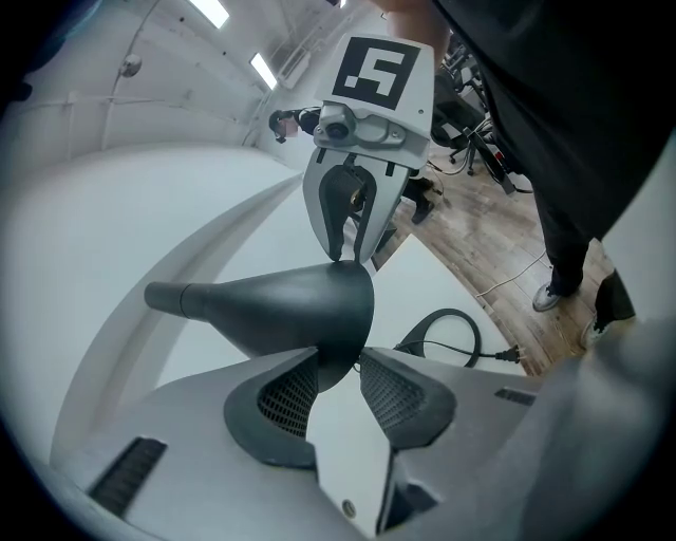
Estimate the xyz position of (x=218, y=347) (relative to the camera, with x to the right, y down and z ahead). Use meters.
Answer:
(-0.422, 0.269, 0.443)

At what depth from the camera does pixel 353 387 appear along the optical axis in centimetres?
44.9

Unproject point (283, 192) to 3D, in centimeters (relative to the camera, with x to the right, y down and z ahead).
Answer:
(-79.9, -109.9, 207.4)

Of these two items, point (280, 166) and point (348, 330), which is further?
point (280, 166)

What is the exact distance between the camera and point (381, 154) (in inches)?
4.60

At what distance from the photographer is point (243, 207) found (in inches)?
41.08

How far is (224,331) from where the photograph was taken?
13.4 centimetres

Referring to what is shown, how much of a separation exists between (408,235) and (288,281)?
169.1 cm

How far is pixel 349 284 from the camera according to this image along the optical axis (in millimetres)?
120

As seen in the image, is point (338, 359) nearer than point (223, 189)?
Yes

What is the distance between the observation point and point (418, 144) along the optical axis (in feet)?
0.342

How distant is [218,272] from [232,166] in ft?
5.020

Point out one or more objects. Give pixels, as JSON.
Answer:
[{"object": "cord", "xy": [449, 312]}]

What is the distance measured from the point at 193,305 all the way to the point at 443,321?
41.0 cm

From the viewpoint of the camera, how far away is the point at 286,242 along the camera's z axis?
1.180 metres

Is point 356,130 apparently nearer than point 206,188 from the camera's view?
Yes

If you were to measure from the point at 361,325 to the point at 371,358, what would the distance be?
26 mm

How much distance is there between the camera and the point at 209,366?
0.382 metres
